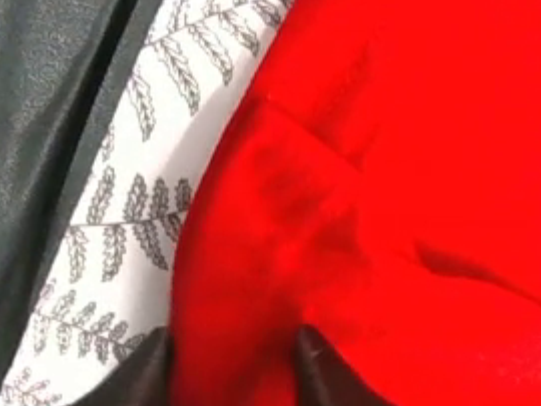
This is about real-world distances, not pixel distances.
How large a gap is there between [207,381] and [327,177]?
0.140 ft

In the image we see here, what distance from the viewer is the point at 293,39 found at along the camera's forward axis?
0.14 metres

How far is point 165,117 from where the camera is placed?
0.14 meters

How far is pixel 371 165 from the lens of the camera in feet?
0.47

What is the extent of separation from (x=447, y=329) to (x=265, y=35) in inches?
2.51

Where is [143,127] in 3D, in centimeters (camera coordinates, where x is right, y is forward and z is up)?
(-2.3, 14.0, 1.3)

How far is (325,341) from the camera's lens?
135mm

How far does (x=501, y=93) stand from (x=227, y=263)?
58mm

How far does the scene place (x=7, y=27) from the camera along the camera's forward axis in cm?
13.3

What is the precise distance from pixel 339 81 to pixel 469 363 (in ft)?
0.20

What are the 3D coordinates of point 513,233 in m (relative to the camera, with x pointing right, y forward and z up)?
(0.046, 0.152, -0.006)

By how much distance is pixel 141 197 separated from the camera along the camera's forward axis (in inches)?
5.65

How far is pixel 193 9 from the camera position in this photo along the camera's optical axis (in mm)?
136

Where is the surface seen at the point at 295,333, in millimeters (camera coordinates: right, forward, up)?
(4, 143, -24)

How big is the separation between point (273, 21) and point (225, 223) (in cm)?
3.6

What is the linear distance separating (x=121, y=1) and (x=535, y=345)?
0.10m

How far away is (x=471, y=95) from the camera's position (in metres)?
0.14

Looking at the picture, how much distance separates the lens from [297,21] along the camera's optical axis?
5.41 inches
